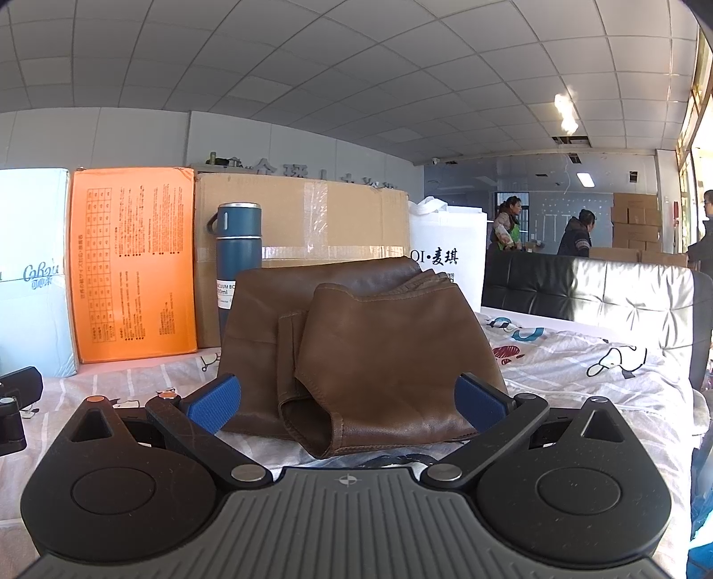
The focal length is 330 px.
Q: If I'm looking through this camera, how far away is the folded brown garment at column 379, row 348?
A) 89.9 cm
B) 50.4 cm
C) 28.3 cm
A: C) 28.3 cm
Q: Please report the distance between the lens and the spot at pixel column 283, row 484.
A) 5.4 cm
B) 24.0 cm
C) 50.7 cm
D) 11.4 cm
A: A) 5.4 cm
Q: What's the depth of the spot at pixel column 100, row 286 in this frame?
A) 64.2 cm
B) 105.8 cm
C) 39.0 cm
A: C) 39.0 cm
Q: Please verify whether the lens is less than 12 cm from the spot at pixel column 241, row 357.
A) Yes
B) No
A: B) No
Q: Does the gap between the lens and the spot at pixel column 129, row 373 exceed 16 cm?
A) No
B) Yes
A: B) Yes
